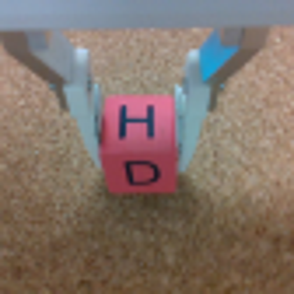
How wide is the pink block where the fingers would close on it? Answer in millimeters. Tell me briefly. roughly 33 mm
